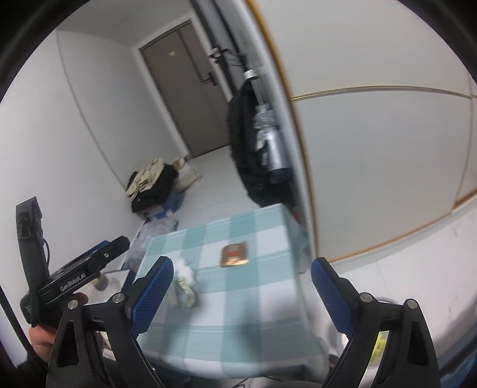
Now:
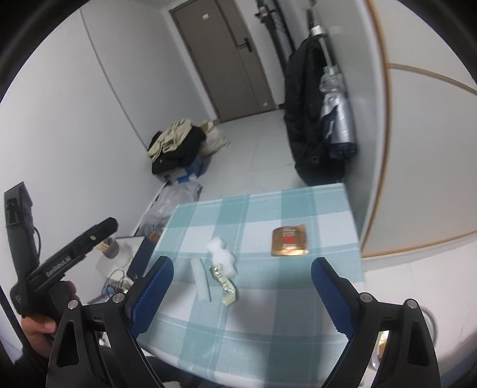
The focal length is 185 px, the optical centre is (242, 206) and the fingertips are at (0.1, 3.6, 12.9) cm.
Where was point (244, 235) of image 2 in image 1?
[201, 254]
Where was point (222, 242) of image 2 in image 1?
[186, 261]
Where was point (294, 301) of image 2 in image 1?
[238, 298]
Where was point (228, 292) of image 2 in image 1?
[190, 297]
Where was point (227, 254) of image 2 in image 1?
[188, 269]
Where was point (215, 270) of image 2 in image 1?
[179, 281]
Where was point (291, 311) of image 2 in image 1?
[236, 306]
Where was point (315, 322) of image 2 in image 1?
[255, 313]
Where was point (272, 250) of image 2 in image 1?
[221, 263]
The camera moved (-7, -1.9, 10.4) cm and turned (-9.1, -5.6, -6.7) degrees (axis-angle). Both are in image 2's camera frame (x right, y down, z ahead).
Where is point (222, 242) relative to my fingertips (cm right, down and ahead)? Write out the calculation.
In image 1: (186, 261)
Lens distortion: too large to triangulate
Depth ≈ 34.9 cm
Right of the camera = (x − centre x) × depth / focal length = (222 − 242) × 34.9 / 185 = -3.8 cm
Down from the camera = (y − centre y) × depth / focal length = (242 − 206) × 34.9 / 185 = 6.8 cm
Offset = (right, down, depth) − fingertips = (-3.8, 6.8, 34.9) − (0.1, 3.6, 12.9) = (-3.9, 3.2, 22.0) cm
Between the fingers? no
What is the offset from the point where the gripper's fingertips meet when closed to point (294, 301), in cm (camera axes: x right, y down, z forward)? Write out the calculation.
In image 1: (238, 298)
Lens distortion: too large to triangulate
Depth ≈ 24.0 cm
Right of the camera ≈ 7.6 cm
Down from the camera ≈ 13.9 cm
Offset = (right, down, depth) − fingertips = (7.6, 13.9, 24.0) − (0.1, 3.6, 12.9) = (7.5, 10.3, 11.1) cm
Between the fingers? no
